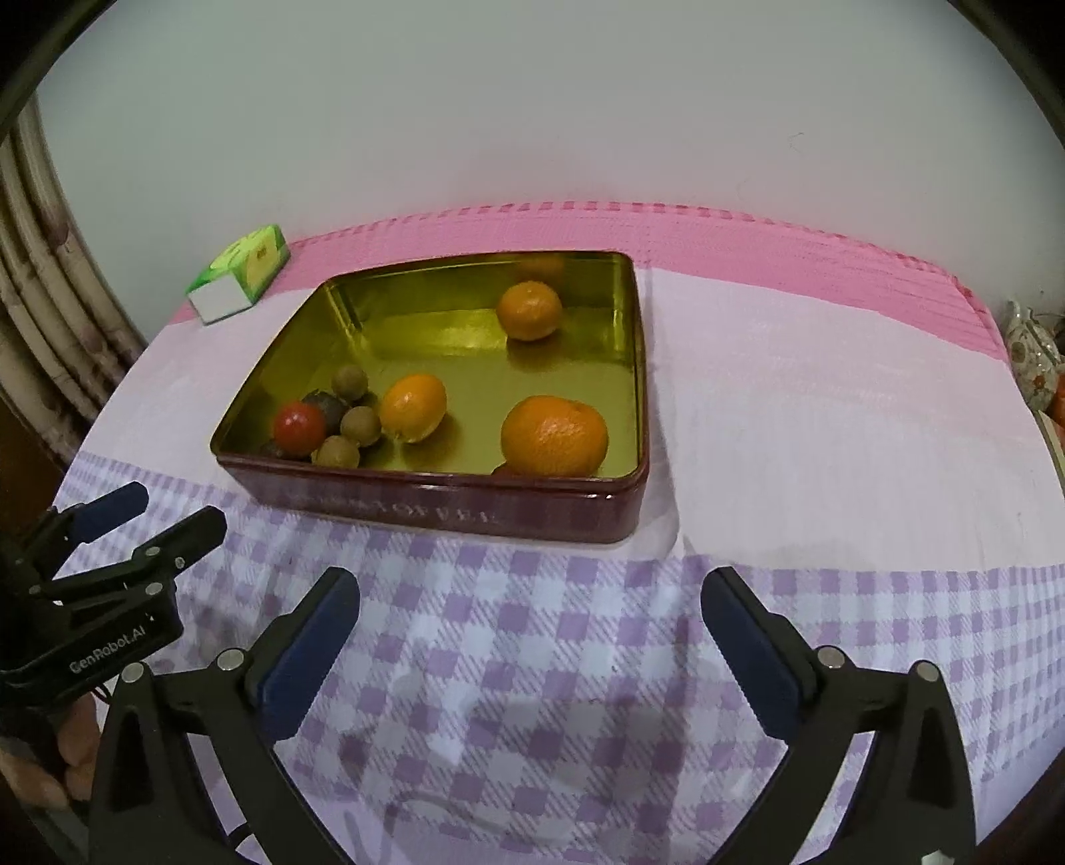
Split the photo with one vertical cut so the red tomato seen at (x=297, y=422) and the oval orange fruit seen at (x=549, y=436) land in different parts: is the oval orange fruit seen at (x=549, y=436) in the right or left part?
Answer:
right
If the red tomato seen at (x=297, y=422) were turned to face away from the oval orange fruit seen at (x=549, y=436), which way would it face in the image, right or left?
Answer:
left
